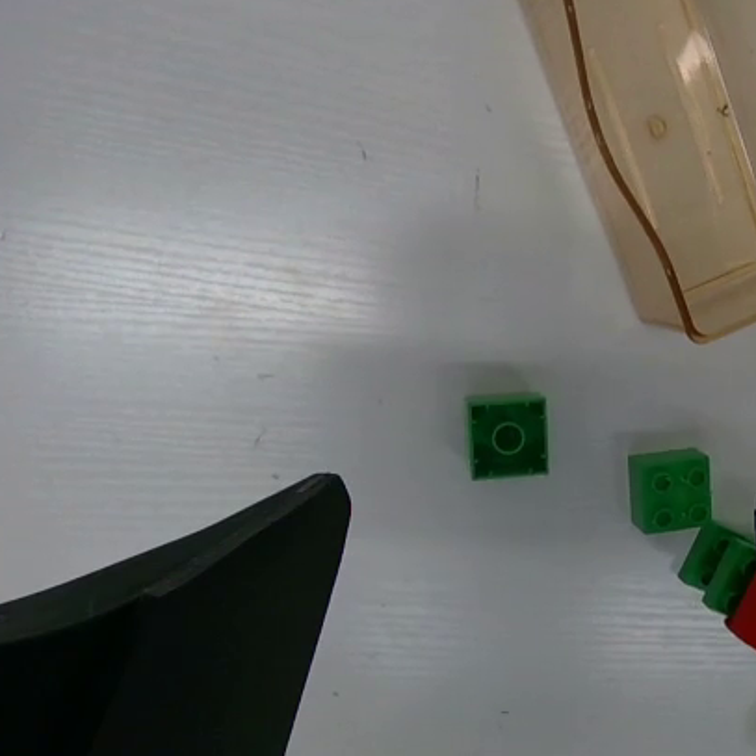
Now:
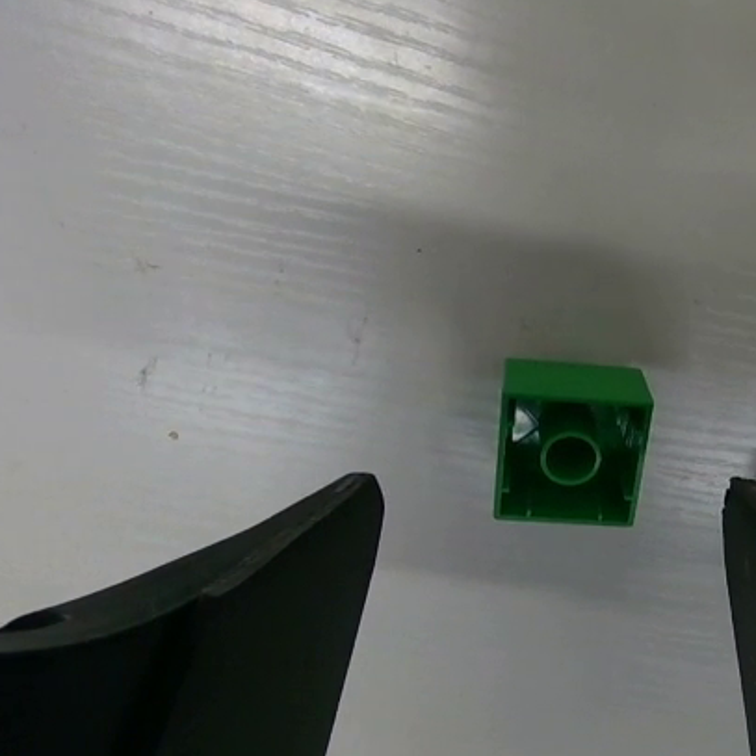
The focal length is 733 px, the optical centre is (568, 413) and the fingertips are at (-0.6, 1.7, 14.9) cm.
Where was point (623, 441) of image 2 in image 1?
[534, 423]
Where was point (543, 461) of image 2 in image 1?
[494, 441]
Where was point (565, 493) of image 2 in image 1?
[508, 459]
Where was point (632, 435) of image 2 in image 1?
[538, 419]
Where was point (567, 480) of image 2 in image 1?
[508, 451]
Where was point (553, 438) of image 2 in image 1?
[497, 427]
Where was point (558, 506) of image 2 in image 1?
[506, 467]
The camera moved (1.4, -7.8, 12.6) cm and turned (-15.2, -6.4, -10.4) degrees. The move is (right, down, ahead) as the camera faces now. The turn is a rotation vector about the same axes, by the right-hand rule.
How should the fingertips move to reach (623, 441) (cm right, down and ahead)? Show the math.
Same point in image 1: (534, 423)
Lens distortion: small
With the camera's turn undone = (534, 423) rotated by (15.2, 6.4, 10.4) degrees = (633, 226)
Shift in y = 226 - 441 = -215 px
Pixels from centre = 226 - 413 = -187 px
Depth = (focal length * move down - pixels from centre * move ahead) / shift = (733 * (-7.8) - (-187) * 12.6) / (-215) = (-5717.4 - (-2356.2)) / (-215) = -3361.2 / (-215) = 15.6 cm
Right of the camera = (x - centre x) * depth / focal length = (623 - 568) * 15.6 / 733 = 1.2 cm
Down from the camera = (y - centre y) * depth / focal length = (441 - 413) * 15.6 / 733 = 0.6 cm
Offset = (right, down, depth) - fingertips = (1.2, 0.6, 15.6) - (-0.6, 1.7, 14.9) = (1.8, -1.1, 0.7) cm
Would closing now pinch that exact spot? maybe
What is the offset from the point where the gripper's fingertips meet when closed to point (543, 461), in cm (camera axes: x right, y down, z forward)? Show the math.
Same point in image 1: (494, 441)
Lens distortion: small
With the camera's turn undone = (494, 441) rotated by (15.2, 6.4, 10.4) degrees = (589, 238)
Shift in y = 238 - 461 = -223 px
Pixels from centre = 238 - 413 = -175 px
Depth = (focal length * move down - pixels from centre * move ahead) / shift = (733 * (-7.8) - (-175) * 12.6) / (-223) = (-5717.4 - (-2205)) / (-223) = -3512.4 / (-223) = 15.8 cm
Right of the camera = (x - centre x) * depth / focal length = (543 - 568) * 15.8 / 733 = -0.5 cm
Down from the camera = (y - centre y) * depth / focal length = (461 - 413) * 15.8 / 733 = 1.0 cm
Offset = (right, down, depth) - fingertips = (-0.5, 1.0, 15.8) - (-0.6, 1.7, 14.9) = (0.1, -0.7, 0.9) cm
Would closing now pinch that exact spot? maybe
